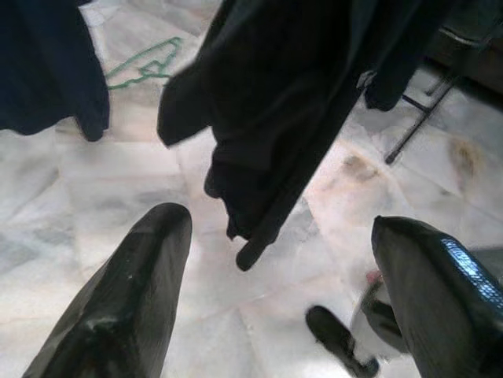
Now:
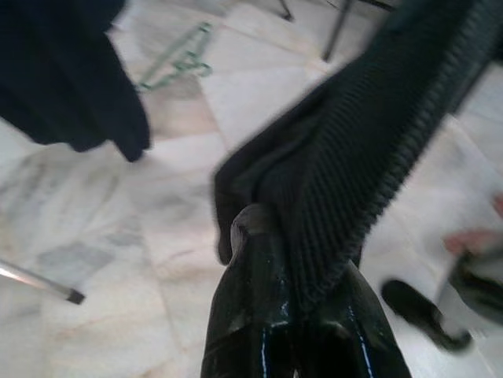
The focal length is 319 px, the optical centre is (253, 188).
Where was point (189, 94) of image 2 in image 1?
[149, 101]
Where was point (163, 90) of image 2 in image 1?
[123, 92]
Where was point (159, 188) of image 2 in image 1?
[101, 189]
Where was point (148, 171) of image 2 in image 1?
[94, 169]
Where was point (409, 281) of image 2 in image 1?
[331, 308]
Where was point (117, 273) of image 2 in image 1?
[39, 272]
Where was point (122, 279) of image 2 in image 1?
[43, 279]
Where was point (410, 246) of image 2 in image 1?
[337, 276]
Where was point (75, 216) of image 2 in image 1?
[1, 206]
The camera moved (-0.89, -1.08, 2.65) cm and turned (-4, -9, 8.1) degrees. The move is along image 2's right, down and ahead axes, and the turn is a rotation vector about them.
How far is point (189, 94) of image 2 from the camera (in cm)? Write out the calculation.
Match in image 1: (149, 101)
Lens distortion: small
With the camera's turn undone = (149, 101) rotated by (4, 9, -8.1) degrees = (188, 93)
Shift in x = 188 − 189 = -1 px, too small to triangulate
Depth by eye ≈ 99.7 cm
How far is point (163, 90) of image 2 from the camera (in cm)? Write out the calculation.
Match in image 1: (123, 92)
Lens distortion: small
With the camera's turn undone = (123, 92) rotated by (4, 9, -8.1) degrees = (163, 88)
Shift in y = 88 − 90 = -2 px, too small to triangulate
Depth by eye ≈ 100.9 cm
